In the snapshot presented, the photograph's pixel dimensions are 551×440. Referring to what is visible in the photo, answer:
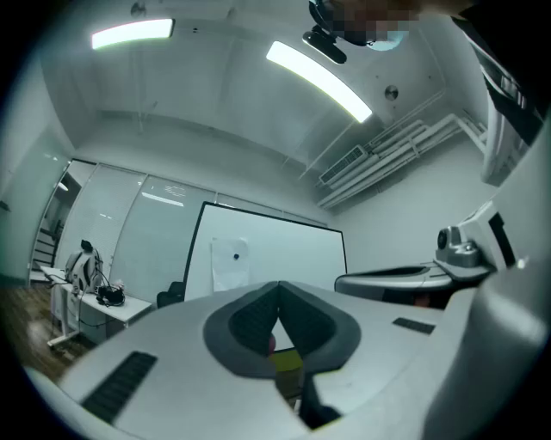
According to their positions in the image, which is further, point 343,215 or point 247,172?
point 343,215

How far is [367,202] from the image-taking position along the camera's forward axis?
2.256 meters

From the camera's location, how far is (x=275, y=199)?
7.357 feet

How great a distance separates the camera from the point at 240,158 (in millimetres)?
2162

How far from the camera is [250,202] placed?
79.20 inches

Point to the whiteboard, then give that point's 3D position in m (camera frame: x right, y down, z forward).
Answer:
[294,259], at (0.117, 0.270, 0.851)

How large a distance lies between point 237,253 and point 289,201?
1813 millimetres

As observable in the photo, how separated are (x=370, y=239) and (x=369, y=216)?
44.4cm

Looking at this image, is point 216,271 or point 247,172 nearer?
point 216,271

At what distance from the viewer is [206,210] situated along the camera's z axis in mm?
738

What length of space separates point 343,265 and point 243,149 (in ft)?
7.973

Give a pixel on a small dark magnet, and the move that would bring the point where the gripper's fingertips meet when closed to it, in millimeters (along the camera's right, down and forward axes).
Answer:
[236, 255], offset (-238, 155, 599)

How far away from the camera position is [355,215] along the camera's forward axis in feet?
8.034

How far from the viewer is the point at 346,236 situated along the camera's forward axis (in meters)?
2.535

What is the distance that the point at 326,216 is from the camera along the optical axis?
275.8cm

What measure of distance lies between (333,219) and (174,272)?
303.5cm

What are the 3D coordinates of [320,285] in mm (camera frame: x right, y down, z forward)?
(316, 480, 849)

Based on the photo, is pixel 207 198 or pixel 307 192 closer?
pixel 207 198

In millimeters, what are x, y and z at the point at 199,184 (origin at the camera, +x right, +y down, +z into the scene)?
(-1108, -502, 1670)
